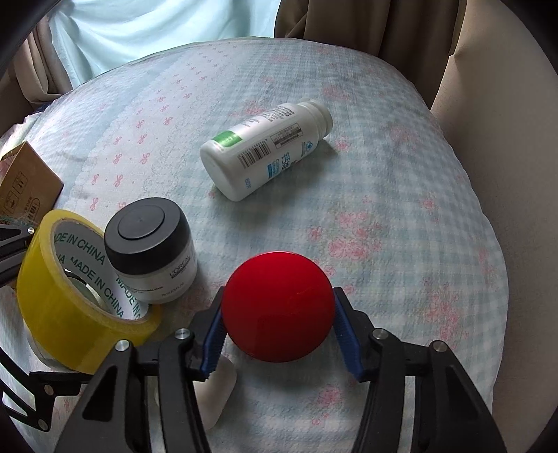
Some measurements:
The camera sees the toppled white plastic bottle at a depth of 0.13 m.
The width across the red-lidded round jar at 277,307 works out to 0.05 m.
